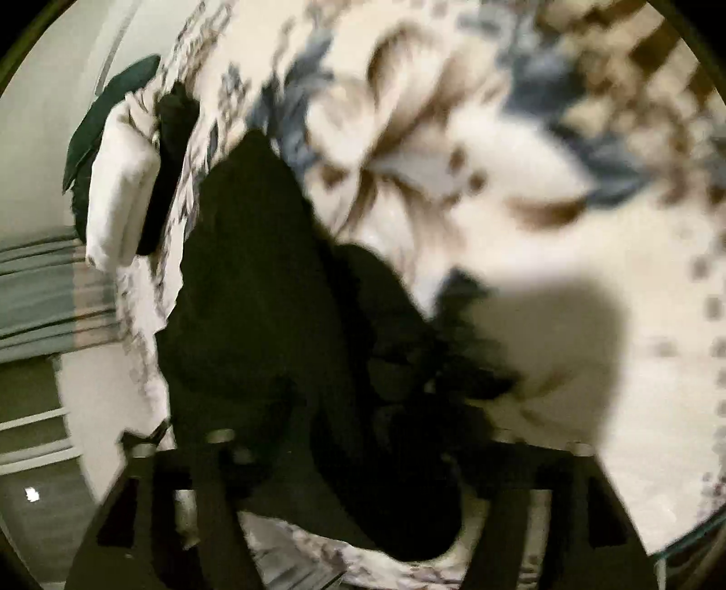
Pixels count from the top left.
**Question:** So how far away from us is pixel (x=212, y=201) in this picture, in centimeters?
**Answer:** About 22.5 centimeters

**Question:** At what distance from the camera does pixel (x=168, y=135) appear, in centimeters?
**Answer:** About 28.9 centimeters

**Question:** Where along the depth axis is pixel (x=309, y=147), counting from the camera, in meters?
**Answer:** About 0.164 meters

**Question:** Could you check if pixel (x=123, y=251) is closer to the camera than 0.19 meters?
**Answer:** No

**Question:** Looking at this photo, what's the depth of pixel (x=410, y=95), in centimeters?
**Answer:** About 11.4 centimeters

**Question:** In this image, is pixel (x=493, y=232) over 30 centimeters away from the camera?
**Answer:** No

